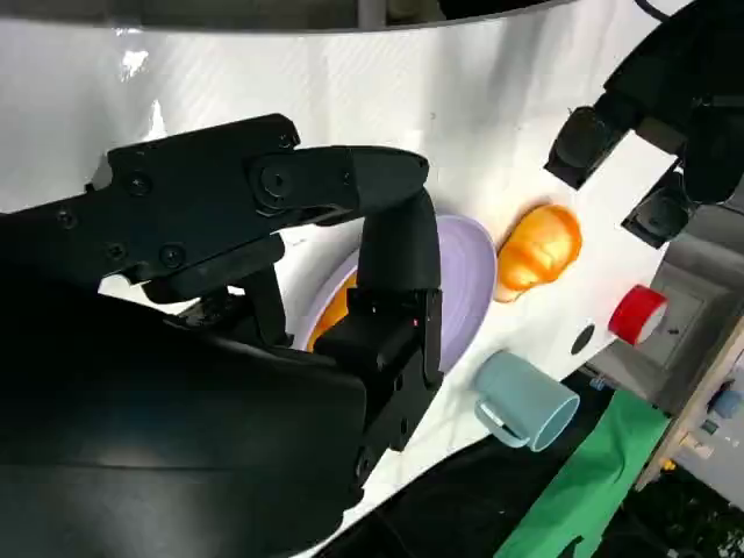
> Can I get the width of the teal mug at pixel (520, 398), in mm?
about 108 mm
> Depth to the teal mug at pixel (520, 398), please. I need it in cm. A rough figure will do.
about 48 cm
